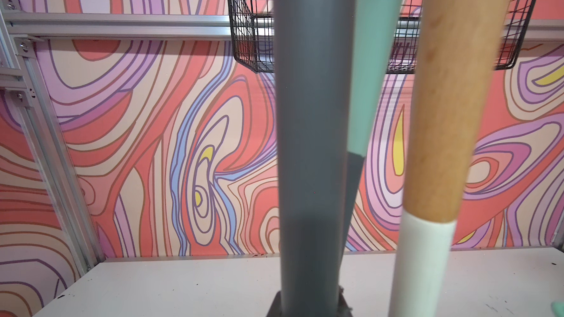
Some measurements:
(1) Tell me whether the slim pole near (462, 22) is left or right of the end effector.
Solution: right
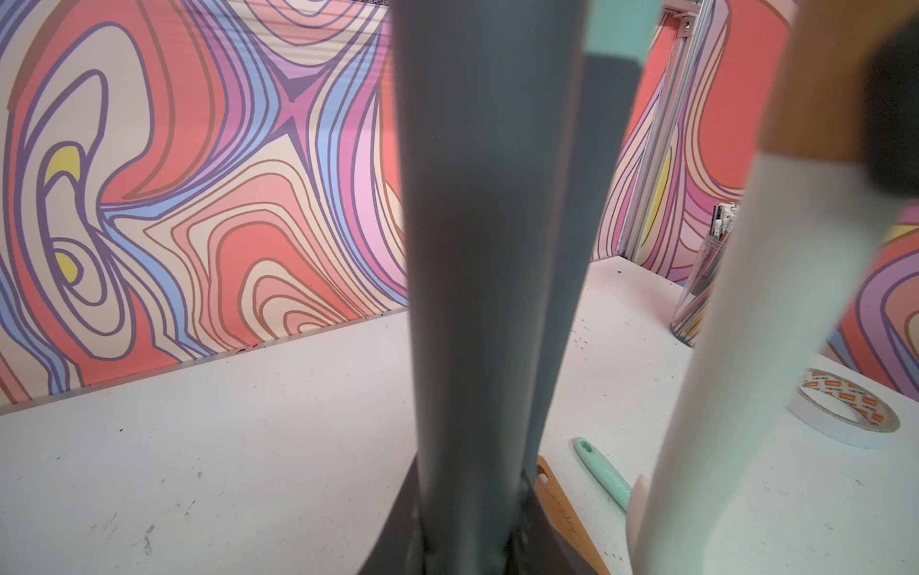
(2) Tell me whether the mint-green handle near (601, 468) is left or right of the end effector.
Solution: right
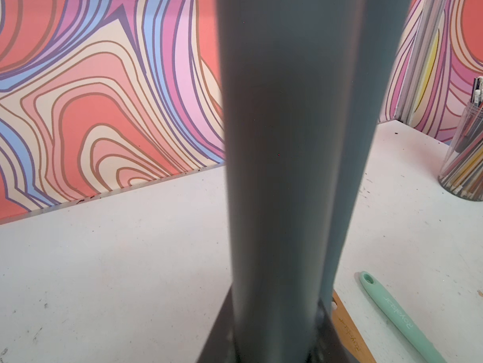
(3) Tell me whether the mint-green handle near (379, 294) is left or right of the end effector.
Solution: right
